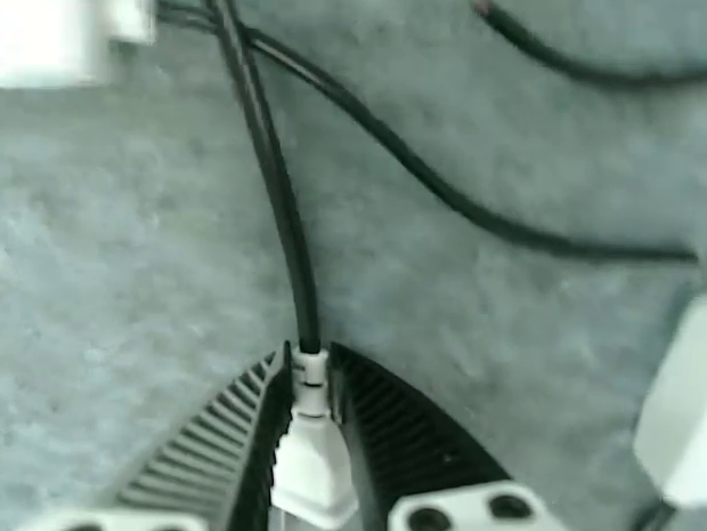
viewer distance to pixel 22,310:
117 millimetres
the white two-prong plug at 313,455 or pixel 242,492 in front:
pixel 242,492
real distance pixel 354,368 to pixel 22,310:
77 millimetres
pixel 54,467 observed depth:
131 millimetres
farther one between pixel 354,368 and pixel 503,477:
pixel 354,368
depth to pixel 152,377:
124 millimetres
pixel 411,209 distance from lens:
115 millimetres
